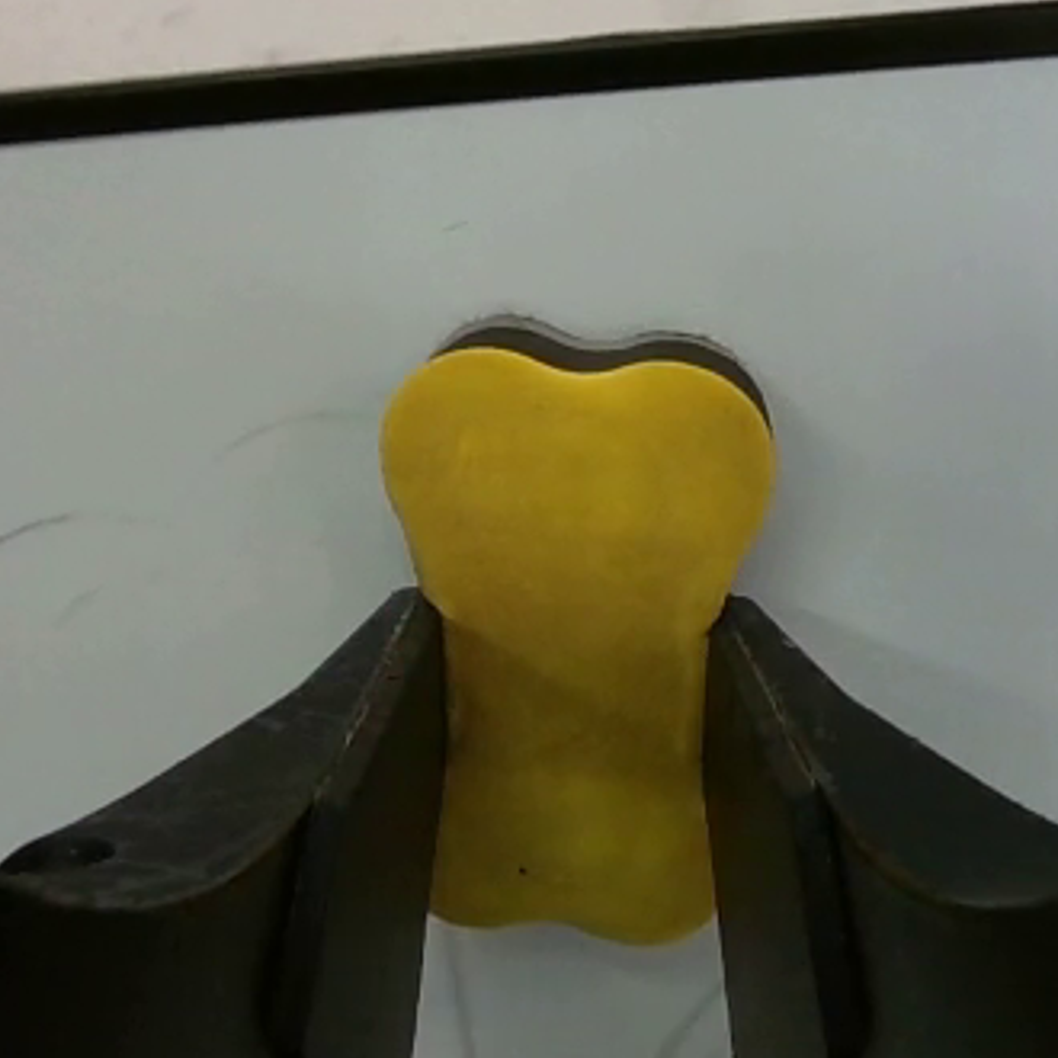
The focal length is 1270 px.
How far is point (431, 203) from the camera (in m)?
0.130
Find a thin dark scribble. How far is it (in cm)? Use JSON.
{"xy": [687, 1027], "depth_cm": 17.3}
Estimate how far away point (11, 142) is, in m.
0.129
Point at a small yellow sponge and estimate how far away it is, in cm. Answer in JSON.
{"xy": [578, 508], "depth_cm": 13.0}
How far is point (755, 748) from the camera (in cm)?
10.1
